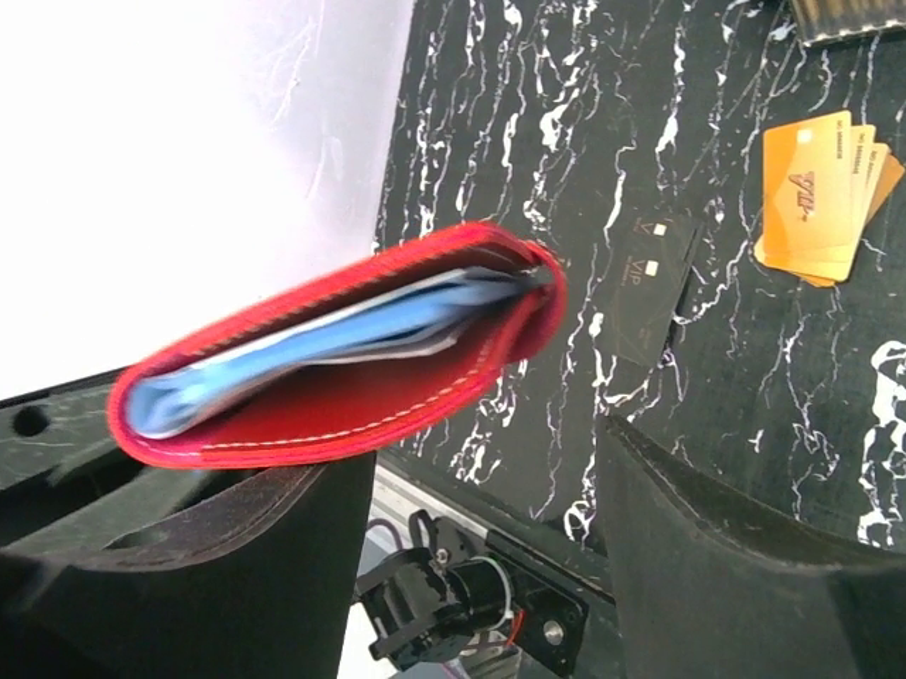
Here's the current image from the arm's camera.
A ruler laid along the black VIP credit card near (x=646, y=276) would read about 115 millimeters.
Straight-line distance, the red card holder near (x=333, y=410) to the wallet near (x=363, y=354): 12 millimeters.
